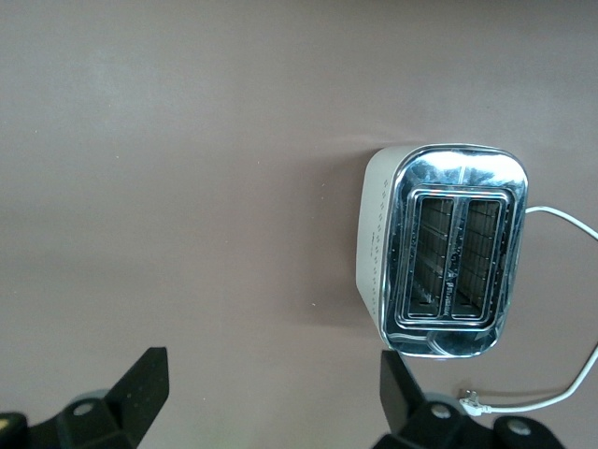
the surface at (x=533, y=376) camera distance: 0.634 metres
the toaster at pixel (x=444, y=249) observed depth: 0.413 metres
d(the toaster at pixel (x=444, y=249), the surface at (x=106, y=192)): 0.489 metres
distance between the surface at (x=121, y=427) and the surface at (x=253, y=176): 0.461 metres
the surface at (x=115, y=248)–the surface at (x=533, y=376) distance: 0.746 metres
